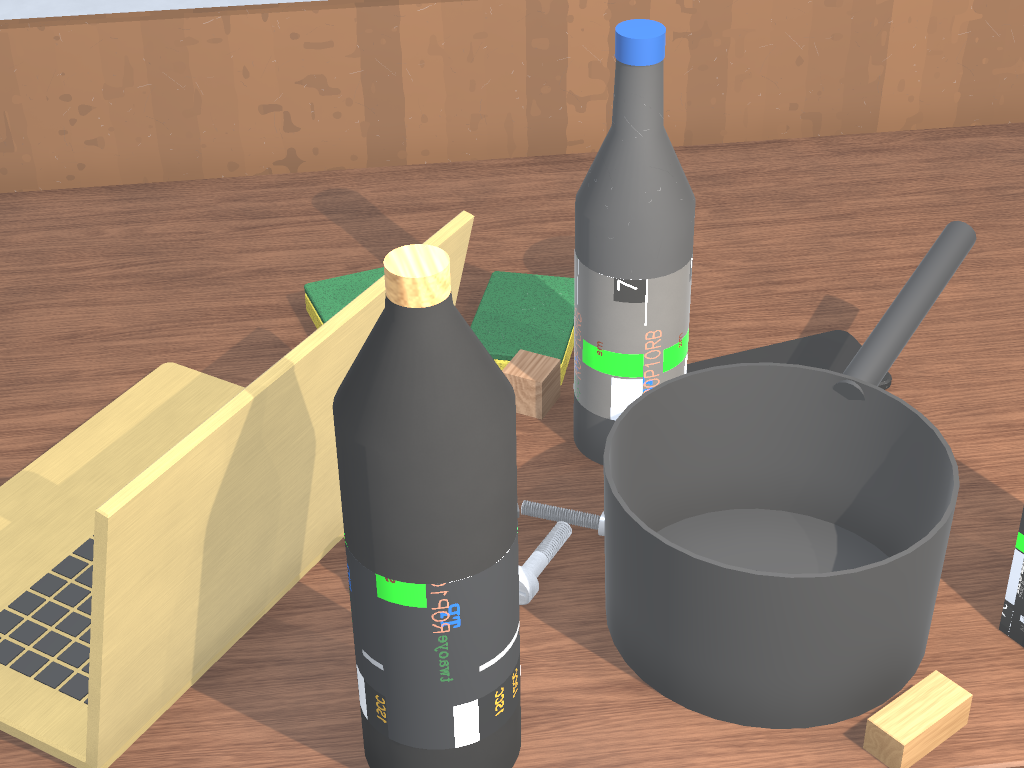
Which has more distance from the camera: the pot at (786, 510) or the surface at (746, 135)?
The surface at (746, 135)

Tell which is farther away: the surface at (677, 327) or the surface at (592, 764).
The surface at (677, 327)

Is the surface at (655, 313) nearer to the point the photo was taken from than the block at (917, 721)?
No

The surface at (253, 46) farther than the bottle at (631, 249) by? [m] Roughly is fine.
Roughly 0.39 metres

what is distance of the surface at (99, 731) to the camera
[m] Roughly is fine.
Roughly 0.90 metres

